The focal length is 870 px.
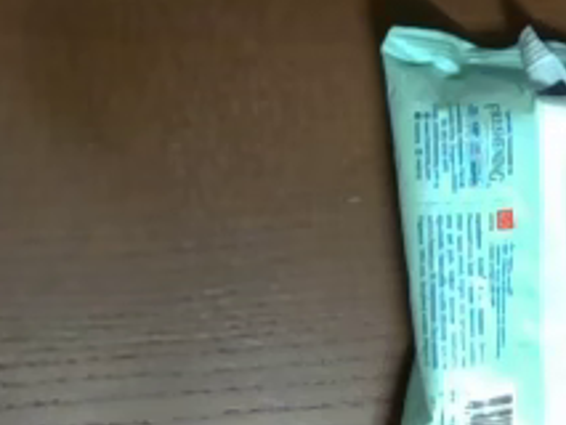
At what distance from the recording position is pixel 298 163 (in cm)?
23.5

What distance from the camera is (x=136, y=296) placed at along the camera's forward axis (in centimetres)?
23.5

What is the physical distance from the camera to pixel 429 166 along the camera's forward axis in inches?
8.39

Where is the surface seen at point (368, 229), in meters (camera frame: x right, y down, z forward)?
(0.024, 0.005, 0.240)

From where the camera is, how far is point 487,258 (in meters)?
0.216

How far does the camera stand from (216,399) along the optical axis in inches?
9.48

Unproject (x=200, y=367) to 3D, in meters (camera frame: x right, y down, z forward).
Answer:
(-0.021, 0.042, 0.239)

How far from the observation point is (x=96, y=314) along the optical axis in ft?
0.770

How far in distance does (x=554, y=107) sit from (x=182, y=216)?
10.1cm

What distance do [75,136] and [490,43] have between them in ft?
0.370

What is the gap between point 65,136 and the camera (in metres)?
0.228

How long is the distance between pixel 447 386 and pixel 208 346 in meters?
0.065

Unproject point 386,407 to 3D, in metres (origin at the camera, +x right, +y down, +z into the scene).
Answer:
(0.030, 0.056, 0.247)

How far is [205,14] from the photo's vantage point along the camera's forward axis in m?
0.228

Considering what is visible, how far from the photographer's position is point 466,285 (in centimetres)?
21.7

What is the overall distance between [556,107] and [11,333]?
0.492ft
